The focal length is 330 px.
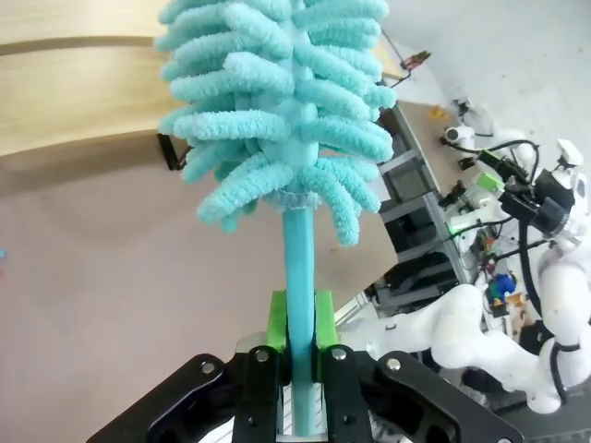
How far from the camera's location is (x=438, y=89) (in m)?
2.58

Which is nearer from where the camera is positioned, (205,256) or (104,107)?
(104,107)

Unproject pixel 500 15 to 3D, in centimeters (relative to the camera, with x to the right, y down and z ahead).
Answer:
(190.7, -196.8, 225.1)

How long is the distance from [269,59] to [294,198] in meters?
0.04

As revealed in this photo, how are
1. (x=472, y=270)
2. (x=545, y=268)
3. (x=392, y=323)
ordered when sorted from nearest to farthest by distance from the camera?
(x=545, y=268)
(x=392, y=323)
(x=472, y=270)

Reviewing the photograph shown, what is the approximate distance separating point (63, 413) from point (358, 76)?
0.56 meters

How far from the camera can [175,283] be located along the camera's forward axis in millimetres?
560

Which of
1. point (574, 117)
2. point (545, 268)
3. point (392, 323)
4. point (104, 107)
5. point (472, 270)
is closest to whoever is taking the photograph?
point (104, 107)

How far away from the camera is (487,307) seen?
1.73 m

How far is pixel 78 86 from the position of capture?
1.250 ft

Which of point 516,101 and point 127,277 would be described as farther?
point 516,101

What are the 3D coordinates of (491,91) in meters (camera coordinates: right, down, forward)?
(1.884, -1.298, 2.666)

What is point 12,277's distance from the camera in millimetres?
373

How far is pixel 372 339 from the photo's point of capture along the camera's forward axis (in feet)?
2.99

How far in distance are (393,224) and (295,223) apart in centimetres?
219.9

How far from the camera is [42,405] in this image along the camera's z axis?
1.111ft

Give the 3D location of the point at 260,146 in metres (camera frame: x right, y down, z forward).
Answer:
(-0.010, -0.024, 0.097)

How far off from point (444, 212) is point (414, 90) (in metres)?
0.88

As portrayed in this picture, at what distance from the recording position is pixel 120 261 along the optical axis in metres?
0.51

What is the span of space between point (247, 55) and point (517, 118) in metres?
3.44

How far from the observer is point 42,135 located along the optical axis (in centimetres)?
33.2

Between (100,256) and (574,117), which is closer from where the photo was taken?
(100,256)

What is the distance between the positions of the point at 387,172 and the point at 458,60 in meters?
1.71
